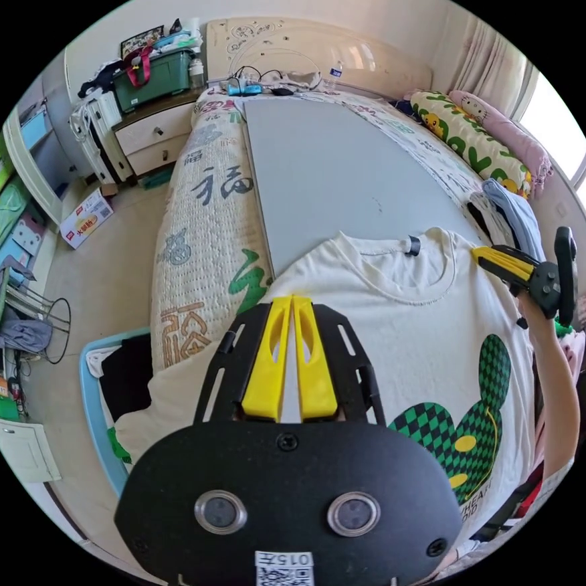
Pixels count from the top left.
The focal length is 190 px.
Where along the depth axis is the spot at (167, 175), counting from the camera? about 84.2 centimetres
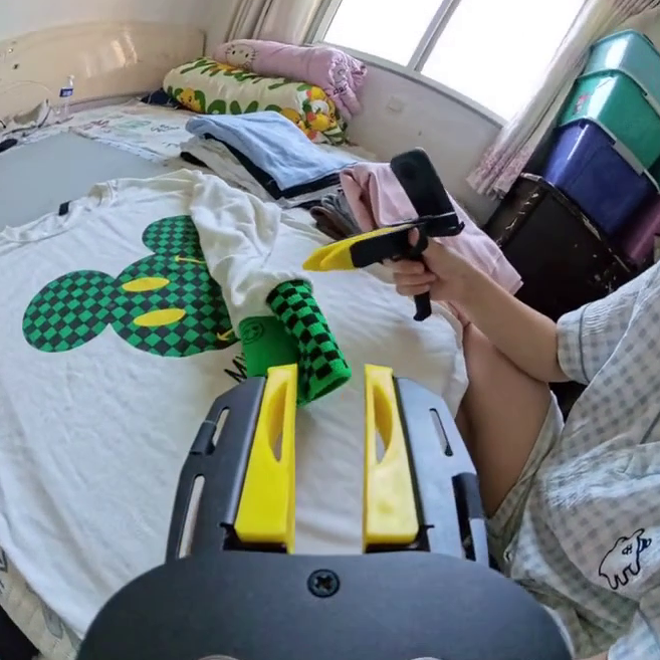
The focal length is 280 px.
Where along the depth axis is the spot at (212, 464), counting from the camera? about 7.1 centimetres
